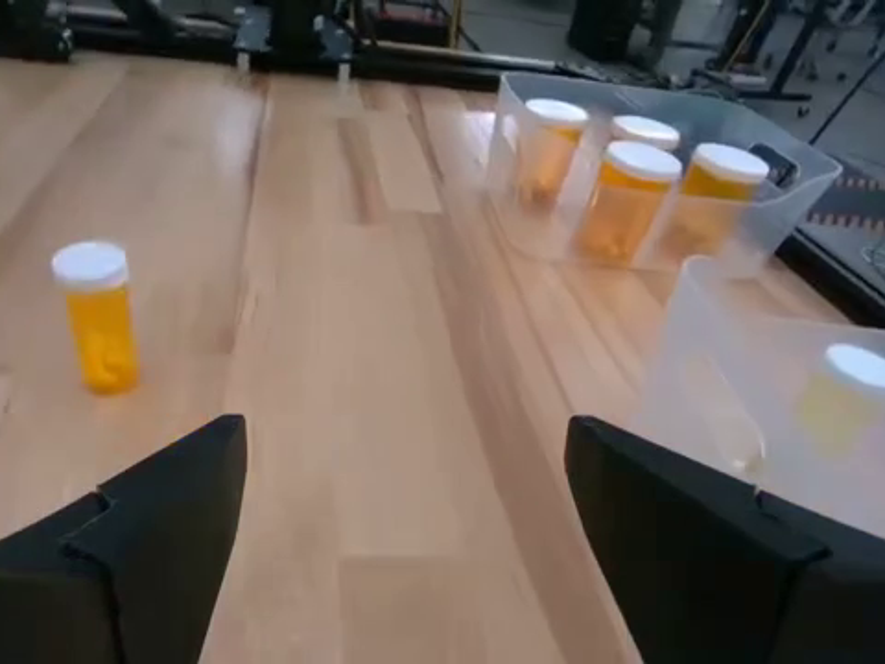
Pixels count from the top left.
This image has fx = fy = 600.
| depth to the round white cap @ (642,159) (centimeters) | 35.9 |
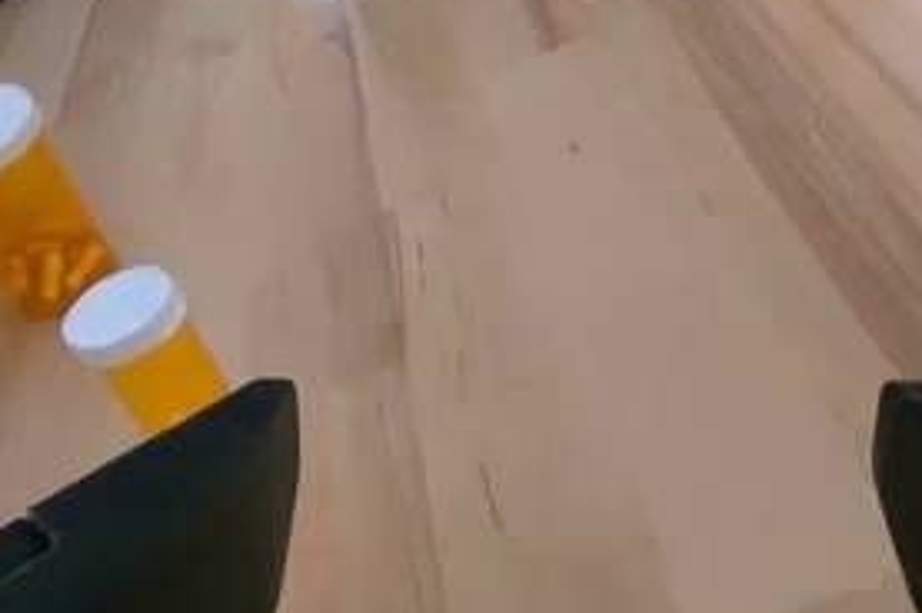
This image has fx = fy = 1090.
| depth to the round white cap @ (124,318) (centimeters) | 23.9 |
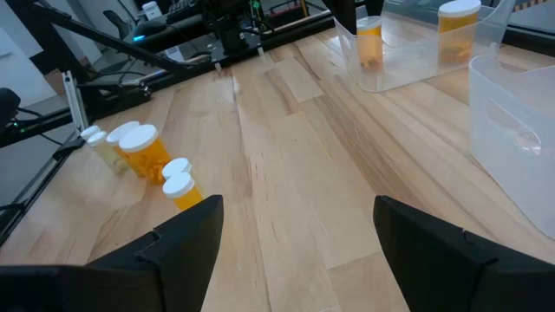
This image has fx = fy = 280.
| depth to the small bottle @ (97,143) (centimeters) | 38.9 |
